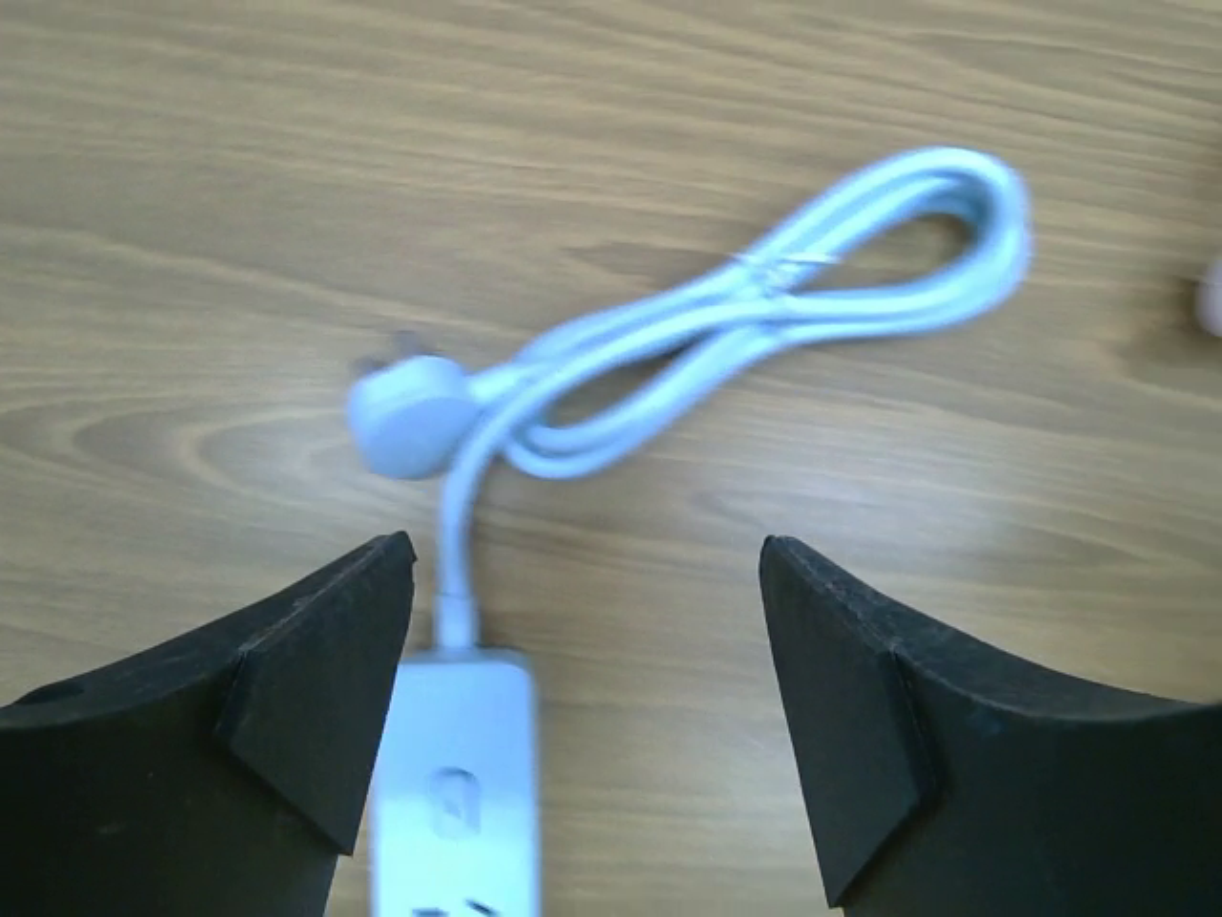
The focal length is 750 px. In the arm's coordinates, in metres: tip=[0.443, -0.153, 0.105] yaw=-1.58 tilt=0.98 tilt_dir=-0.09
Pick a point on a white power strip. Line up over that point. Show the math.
White power strip: at (455, 782)
Where the gripper would land: (566, 545)
Gap right in the picture ≈ -0.032 m
Gap up in the picture ≈ -0.063 m
Picture right, in the arm's axes = (cos(yaw), sin(yaw)) = (cos(-1.58), sin(-1.58)) = (-0.009, -1.000)
Picture up, in the arm's axes = (-sin(yaw), cos(yaw)) = (1.000, -0.009)
Move = gap right · picture right + gap up · picture up = -0.032 · (-0.009, -1.000) + (-0.063) · (1.000, -0.009) = (-0.063, 0.033) m
New position = tip + move = (0.443, -0.153) + (-0.063, 0.033) = (0.380, -0.120) m
Length of the move = √((-0.063)² + 0.033²) = 0.071 m
Already lined up (within 0.02 m)? 0.071 ≥ 0.02, so no
